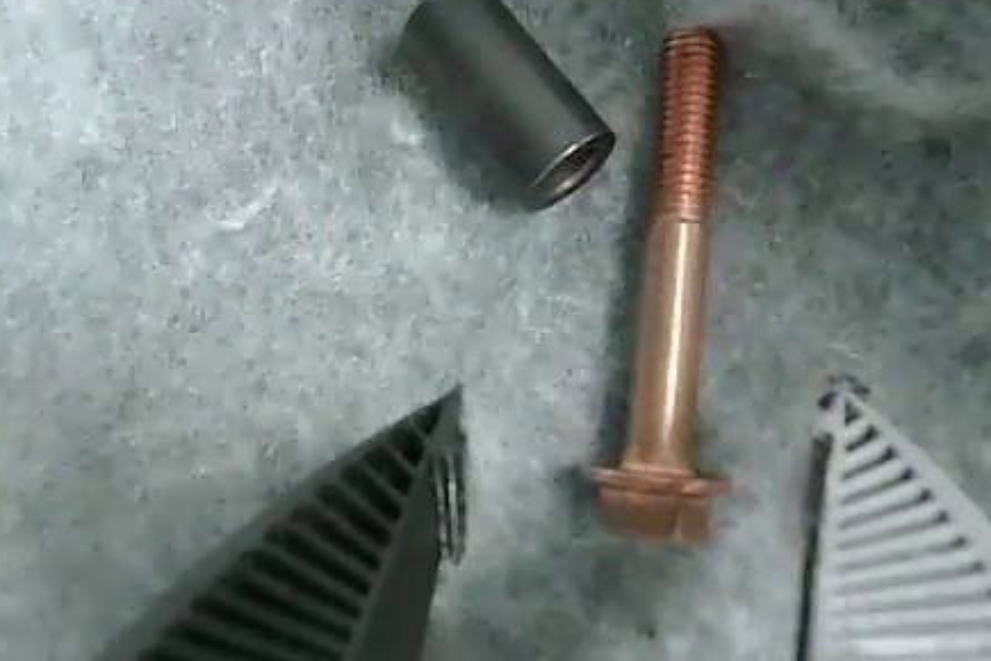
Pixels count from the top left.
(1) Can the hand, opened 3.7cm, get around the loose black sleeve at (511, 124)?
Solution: yes
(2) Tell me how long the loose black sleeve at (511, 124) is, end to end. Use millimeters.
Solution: Roughly 36mm.
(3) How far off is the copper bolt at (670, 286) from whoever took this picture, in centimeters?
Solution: The camera is 14.8cm from the copper bolt at (670, 286).
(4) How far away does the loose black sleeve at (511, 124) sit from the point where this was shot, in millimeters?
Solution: Looks like 151mm.
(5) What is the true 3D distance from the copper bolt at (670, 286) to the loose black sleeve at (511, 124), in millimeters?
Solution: Roughly 33mm in a straight line.
